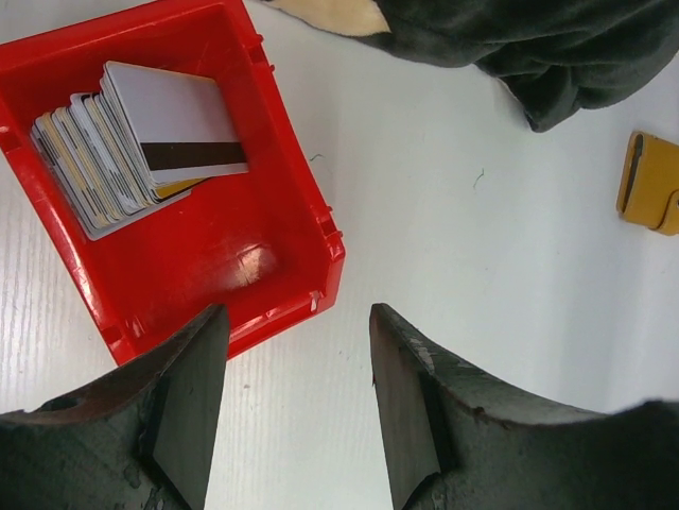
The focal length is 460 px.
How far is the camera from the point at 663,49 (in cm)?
29.7

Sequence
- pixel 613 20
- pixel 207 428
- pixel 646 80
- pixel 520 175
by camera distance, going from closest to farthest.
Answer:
pixel 207 428 < pixel 613 20 < pixel 646 80 < pixel 520 175

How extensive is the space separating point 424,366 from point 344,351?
24.1 cm

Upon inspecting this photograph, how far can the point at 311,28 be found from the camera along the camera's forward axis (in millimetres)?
298

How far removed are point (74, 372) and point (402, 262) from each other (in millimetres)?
228

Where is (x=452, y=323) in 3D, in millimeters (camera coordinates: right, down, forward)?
(87, 53, 365)

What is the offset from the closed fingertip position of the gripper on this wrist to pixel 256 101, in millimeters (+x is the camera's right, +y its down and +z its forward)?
(-27, -94, 72)

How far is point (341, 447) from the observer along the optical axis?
13.14 inches

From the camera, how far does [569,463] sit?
0.045 meters

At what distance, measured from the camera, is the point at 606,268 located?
43.0 centimetres

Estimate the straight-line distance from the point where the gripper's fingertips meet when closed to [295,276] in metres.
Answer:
0.136

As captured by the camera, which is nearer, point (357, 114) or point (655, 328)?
point (357, 114)

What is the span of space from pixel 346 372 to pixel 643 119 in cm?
35.4

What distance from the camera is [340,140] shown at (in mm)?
314

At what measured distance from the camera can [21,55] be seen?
170mm

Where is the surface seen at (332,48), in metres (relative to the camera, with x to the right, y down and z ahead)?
(-0.005, -0.138, 0.306)

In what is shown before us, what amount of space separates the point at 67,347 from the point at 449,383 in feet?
0.814

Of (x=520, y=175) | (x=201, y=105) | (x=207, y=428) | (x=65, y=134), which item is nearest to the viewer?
(x=207, y=428)

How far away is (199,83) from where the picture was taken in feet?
0.805

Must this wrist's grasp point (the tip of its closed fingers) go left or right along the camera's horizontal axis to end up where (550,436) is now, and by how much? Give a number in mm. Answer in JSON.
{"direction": "right", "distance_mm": 33}

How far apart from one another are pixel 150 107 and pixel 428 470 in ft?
0.620

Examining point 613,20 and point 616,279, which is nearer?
point 613,20

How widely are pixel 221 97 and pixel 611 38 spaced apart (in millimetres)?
238

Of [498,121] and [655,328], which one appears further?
[655,328]

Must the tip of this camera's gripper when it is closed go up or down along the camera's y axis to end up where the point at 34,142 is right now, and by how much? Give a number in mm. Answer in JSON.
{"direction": "up", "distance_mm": 67}

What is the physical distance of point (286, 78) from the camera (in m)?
0.295

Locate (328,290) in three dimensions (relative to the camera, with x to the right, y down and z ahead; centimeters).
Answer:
(-0.7, 2.0, 26.2)
